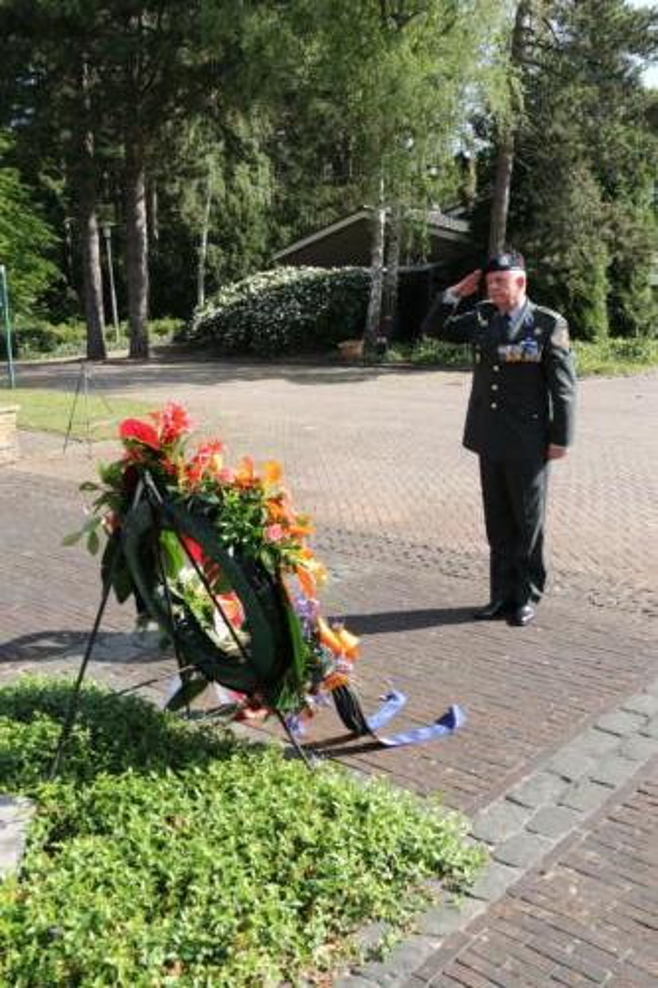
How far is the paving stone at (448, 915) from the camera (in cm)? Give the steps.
Endpoints: (420, 932), (485, 903)
Physical span ≈ 22.2 cm
Span in pixels = √((485 - 420)² + (932 - 903)²) = 71 px
Focal length ≈ 960 px
Distance = focal length · physical span / span in pixels = 960 · 22.2 / 71 = 300.2 cm
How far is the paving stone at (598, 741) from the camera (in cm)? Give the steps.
Endpoints: (569, 747), (620, 738)
Physical span ≈ 22.3 cm
Span in pixels = √((620 - 569)² + (747 - 738)²) = 52 px
Distance = focal length · physical span / span in pixels = 960 · 22.3 / 52 = 411.7 cm
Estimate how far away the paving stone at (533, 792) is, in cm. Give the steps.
Endpoints: (507, 792), (562, 792)
Physical span ≈ 21.8 cm
Span in pixels = 562 - 507 = 55 px
Distance = focal length · physical span / span in pixels = 960 · 21.8 / 55 = 380.5 cm
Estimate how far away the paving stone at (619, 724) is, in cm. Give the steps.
Endpoints: (601, 717), (641, 729)
Physical span ≈ 18.7 cm
Span in pixels = √((641 - 601)² + (729 - 717)²) = 42 px
Distance = focal length · physical span / span in pixels = 960 · 18.7 / 42 = 427.4 cm
